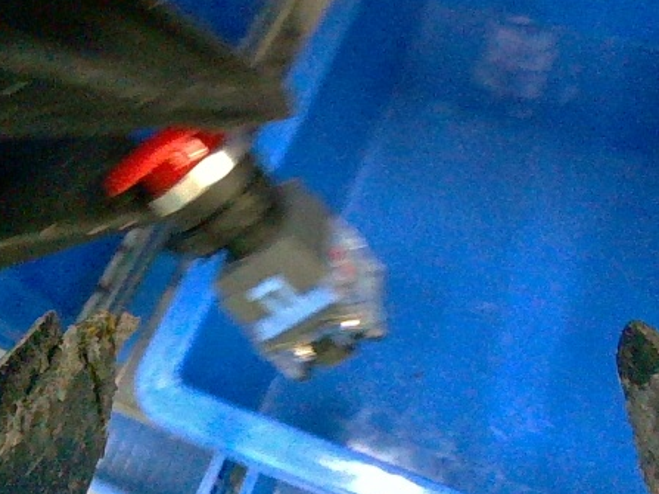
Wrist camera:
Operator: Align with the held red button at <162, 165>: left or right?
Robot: Left, I think.
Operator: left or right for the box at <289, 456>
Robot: Left, that's it.
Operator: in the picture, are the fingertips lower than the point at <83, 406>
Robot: No.
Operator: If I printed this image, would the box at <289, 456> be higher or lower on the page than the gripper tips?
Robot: In the image, the box at <289, 456> appears lower than the gripper tips.
